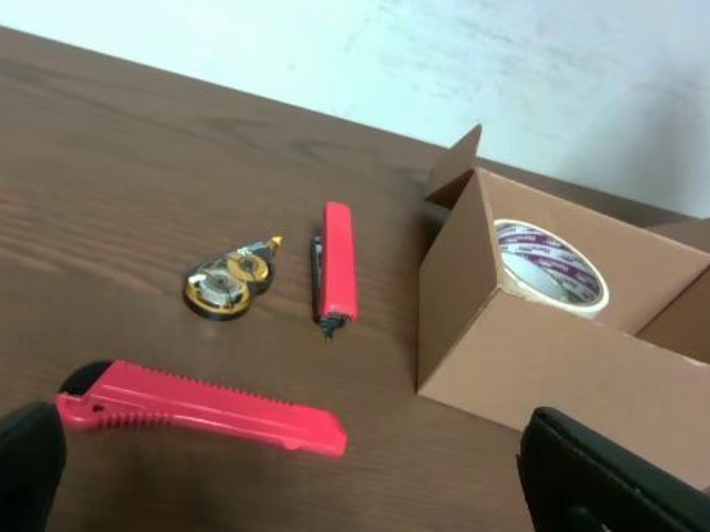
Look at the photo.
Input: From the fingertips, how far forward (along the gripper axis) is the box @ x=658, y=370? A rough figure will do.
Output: 13 cm
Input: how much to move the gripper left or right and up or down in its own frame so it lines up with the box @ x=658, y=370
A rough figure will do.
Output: right 19 cm; down 9 cm
